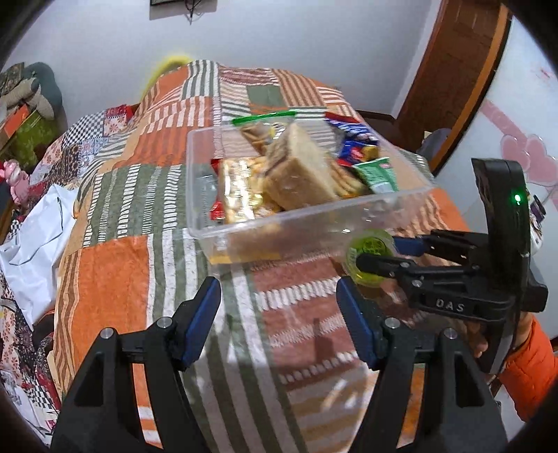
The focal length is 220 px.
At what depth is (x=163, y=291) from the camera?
0.602ft

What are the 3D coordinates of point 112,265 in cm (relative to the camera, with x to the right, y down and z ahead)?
(-18.9, 4.6, 18.4)

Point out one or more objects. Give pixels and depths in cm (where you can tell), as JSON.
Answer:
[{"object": "patchwork bedspread", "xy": [115, 278], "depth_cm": 17.7}, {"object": "white bag", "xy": [35, 229]}, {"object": "wooden door", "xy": [453, 70]}, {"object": "cup", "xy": [369, 254], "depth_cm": 17.8}]

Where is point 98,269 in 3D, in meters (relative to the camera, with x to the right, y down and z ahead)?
(-0.211, 0.052, 0.178)

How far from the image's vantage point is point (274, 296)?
0.188m

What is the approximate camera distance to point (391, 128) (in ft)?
6.272

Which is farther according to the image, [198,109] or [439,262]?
[198,109]

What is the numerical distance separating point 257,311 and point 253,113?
1.556 ft

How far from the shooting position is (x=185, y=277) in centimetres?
19.6

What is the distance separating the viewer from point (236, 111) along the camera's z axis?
45.9cm

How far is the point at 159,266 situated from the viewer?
0.644 feet

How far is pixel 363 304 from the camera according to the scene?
85mm

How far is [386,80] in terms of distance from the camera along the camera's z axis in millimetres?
1544

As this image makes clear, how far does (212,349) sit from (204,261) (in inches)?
3.58

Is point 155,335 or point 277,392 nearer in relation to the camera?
point 155,335

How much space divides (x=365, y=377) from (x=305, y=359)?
5.5cm

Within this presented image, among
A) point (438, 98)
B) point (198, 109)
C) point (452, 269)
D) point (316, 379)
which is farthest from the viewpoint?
point (438, 98)

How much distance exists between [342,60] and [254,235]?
184.8cm
